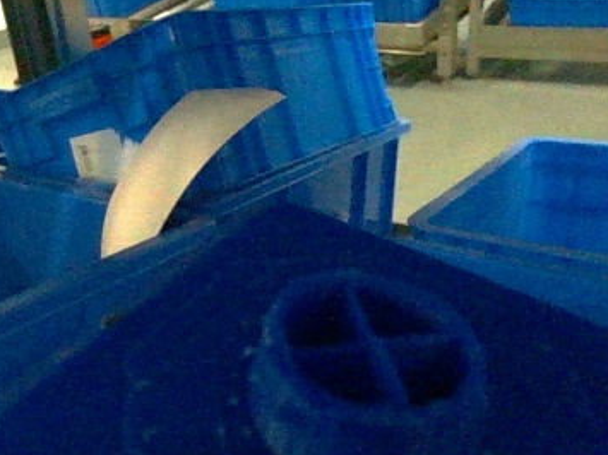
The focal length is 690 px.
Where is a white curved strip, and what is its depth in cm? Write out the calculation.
Position in the image: (168, 163)
Endpoints: (101, 238), (239, 89)
Apparent span = sqrt((239 - 101)^2 + (238 - 89)^2) = 203 px
Physical span ≈ 17.3 cm
Depth = focal length * physical span / apparent span = 690 * 17.3 / 203 = 58.8 cm
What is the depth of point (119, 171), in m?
0.692
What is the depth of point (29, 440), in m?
0.079
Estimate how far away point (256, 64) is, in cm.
68.7
